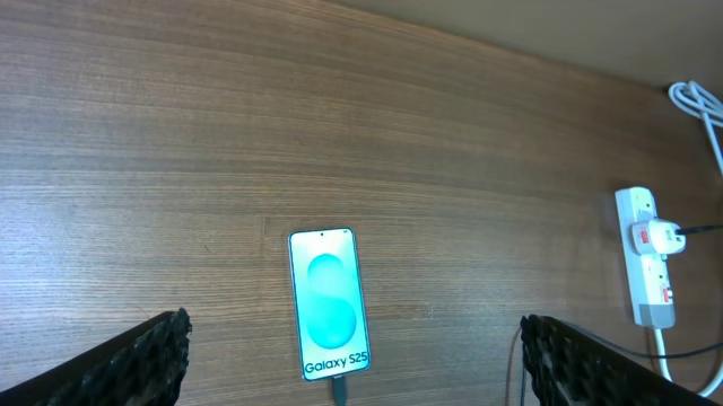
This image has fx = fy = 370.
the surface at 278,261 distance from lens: 36.8 centimetres
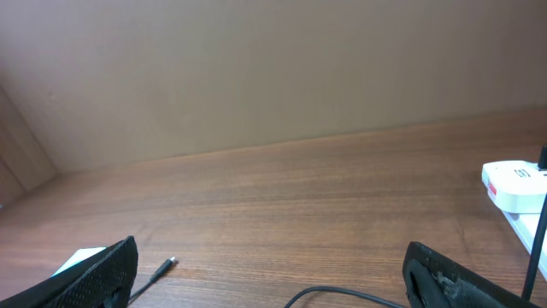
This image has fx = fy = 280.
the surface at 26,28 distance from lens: 69.4 centimetres
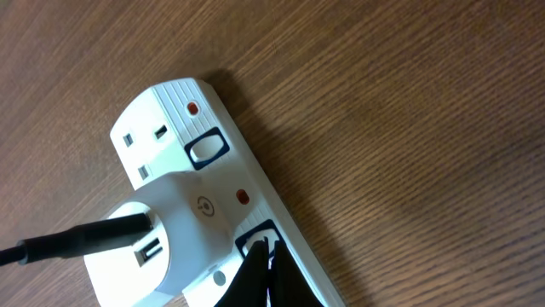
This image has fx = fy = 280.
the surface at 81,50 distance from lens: 21.9 centimetres
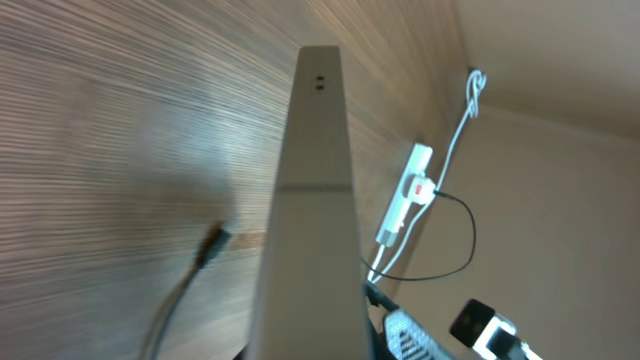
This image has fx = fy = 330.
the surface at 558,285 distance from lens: 80.4 centimetres
